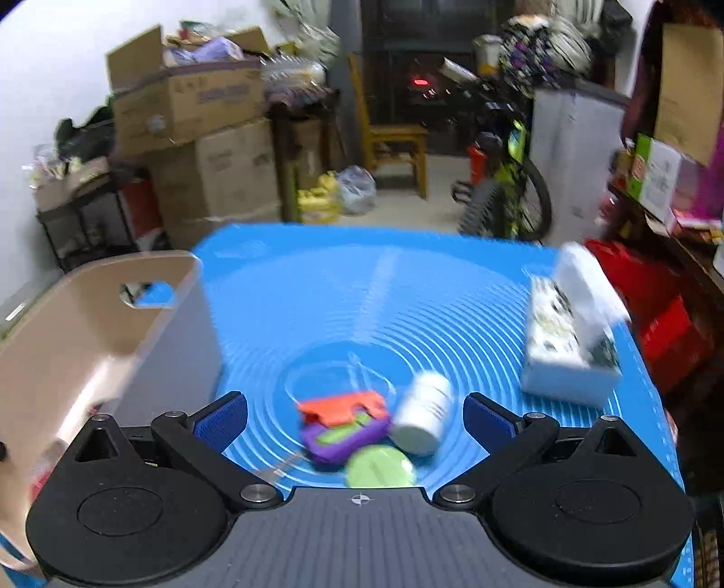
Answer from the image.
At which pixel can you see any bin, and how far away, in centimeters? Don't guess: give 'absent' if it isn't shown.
(91,329), 30.6 centimetres

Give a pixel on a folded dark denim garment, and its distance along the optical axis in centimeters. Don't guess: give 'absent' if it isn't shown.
absent

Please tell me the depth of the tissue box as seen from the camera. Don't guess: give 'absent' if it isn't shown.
That's 25.8 centimetres.

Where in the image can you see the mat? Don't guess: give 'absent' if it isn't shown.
(385,289)

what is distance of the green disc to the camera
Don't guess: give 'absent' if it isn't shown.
It's roughly 22.0 centimetres from the lens.

